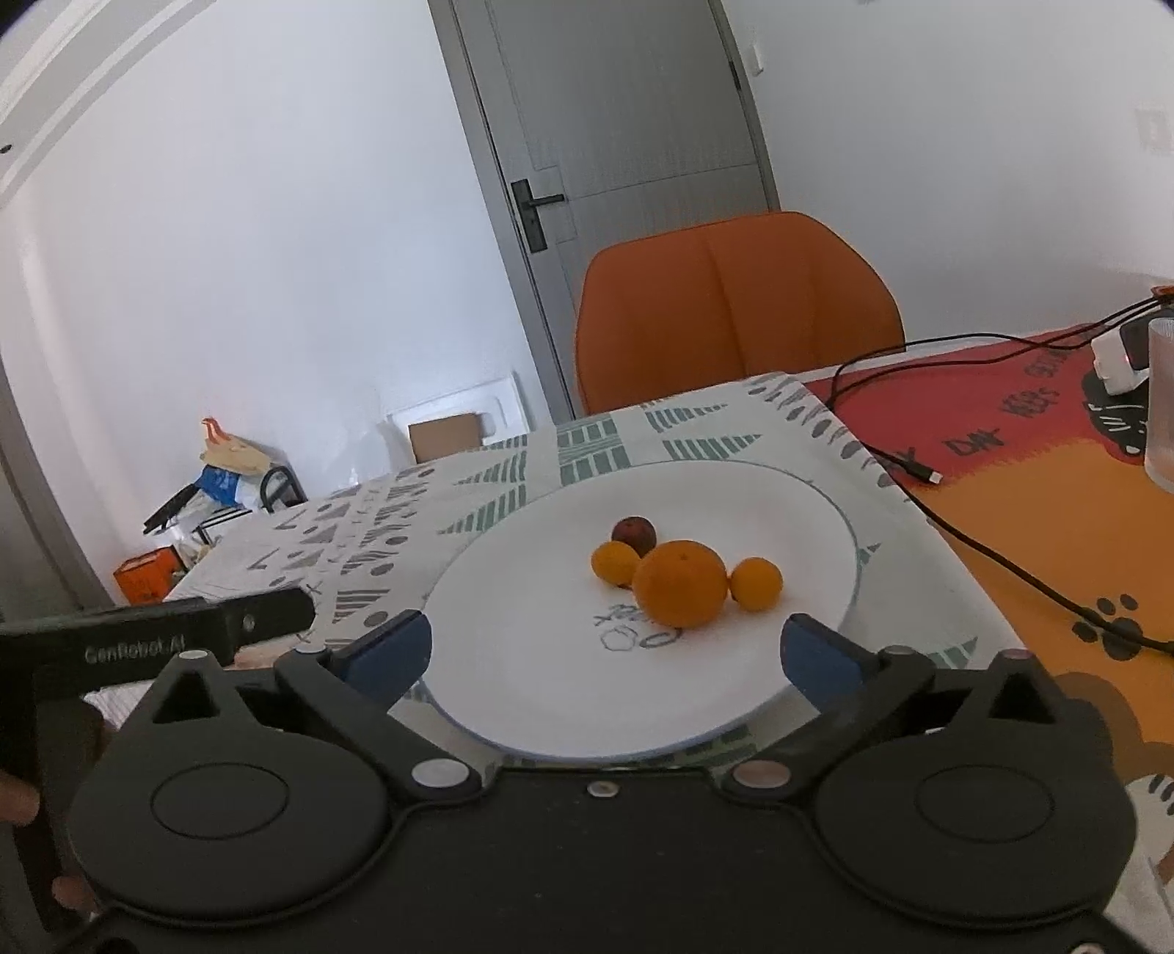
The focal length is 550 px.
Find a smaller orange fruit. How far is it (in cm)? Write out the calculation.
Position in the image: (756, 581)
Edge pixels: (738, 603), (775, 566)
Size in the image = sqrt((775 - 738)**2 + (603 - 566)**2) = 52 px
True size ~ 2.3 cm
Distance from the camera = focal length * true size / size in the image = 550 * 2.3 / 52 = 24.3 cm
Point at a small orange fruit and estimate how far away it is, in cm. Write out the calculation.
Position in the image: (679, 584)
Edge pixels: (632, 584), (727, 584)
Size in the image = 727 - 632 = 95 px
True size ~ 4.3 cm
Distance from the camera = focal length * true size / size in the image = 550 * 4.3 / 95 = 24.9 cm
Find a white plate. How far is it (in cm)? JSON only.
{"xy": [544, 664], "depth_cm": 24.6}
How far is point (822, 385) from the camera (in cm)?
48.3
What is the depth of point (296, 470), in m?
1.790
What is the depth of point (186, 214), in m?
1.349
